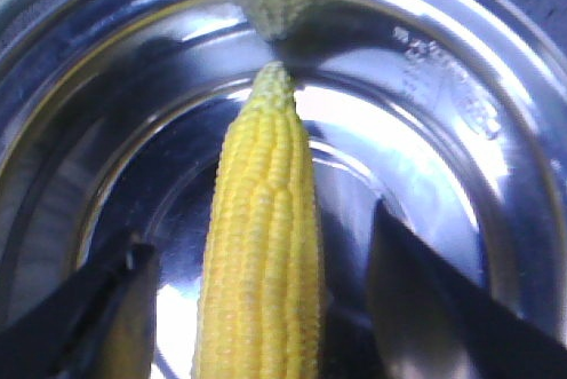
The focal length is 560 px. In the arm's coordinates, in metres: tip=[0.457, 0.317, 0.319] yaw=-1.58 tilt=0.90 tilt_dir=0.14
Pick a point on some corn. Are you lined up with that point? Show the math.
Corn: pixel (258, 320)
Where the gripper would land if it went straight down: (313, 340)
Error right in the image ≈ -0.018 m
Error up in the image ≈ 0.007 m
Image right, in the arm's axes = (cos(yaw), sin(yaw)) = (cos(-1.58), sin(-1.58)) = (-0.009, -1.000)
Image up, in the arm's axes = (-sin(yaw), cos(yaw)) = (1.000, -0.009)
Move = error right × image right + error up × image up = -0.018 × (-0.009, -1.000) + 0.007 × (1.000, -0.009) = (0.007, 0.018) m
Target = tip + move = (0.457, 0.317) + (0.007, 0.018) = (0.464, 0.335) m
Length of the move = √(0.007² + 0.018²) = 0.019 m
Lined up (within 0.02 m)? 0.019 < 0.02, so yes
